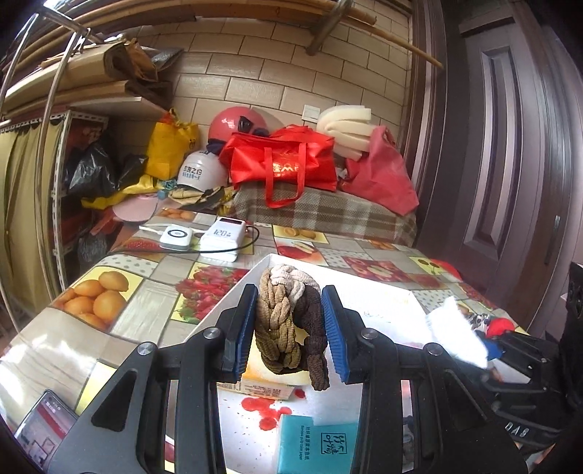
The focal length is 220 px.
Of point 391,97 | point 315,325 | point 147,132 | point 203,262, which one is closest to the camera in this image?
point 315,325

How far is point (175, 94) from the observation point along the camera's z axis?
0.86 meters

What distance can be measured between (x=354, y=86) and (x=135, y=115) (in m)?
1.10

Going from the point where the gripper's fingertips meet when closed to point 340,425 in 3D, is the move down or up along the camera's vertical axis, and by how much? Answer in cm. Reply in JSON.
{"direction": "down", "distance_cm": 9.7}

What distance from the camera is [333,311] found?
0.09 meters

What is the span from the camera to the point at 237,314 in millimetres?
88

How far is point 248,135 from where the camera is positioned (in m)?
0.71

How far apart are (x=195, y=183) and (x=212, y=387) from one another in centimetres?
84.0

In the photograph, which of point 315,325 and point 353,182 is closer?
point 315,325

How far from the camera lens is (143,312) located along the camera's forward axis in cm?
21.1

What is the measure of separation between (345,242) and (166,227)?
0.50 meters

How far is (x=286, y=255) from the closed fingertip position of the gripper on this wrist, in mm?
355

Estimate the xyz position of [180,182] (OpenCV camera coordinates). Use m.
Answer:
(-0.423, -0.220, 0.790)

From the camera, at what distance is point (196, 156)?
31.27 inches

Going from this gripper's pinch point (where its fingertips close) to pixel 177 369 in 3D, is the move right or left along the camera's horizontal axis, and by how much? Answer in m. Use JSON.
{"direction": "left", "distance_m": 0.039}

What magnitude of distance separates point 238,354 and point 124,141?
47.60 inches

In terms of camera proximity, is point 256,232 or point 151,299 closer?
point 151,299

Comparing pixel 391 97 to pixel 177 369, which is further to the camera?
pixel 391 97

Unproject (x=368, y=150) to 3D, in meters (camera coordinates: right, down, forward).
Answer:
(0.326, -0.360, 0.829)

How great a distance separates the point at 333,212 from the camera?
80.7 cm

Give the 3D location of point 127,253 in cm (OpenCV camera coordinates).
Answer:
(-27.3, 2.5, 30.9)

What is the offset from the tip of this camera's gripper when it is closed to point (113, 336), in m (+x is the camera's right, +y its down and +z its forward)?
(-0.177, 0.065, 0.029)

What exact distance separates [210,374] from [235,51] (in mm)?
1286

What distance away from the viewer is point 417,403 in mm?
51

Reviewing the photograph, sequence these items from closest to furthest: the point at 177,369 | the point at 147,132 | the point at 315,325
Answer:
the point at 177,369, the point at 315,325, the point at 147,132

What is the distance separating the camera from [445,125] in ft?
2.36

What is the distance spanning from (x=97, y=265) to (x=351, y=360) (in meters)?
0.36
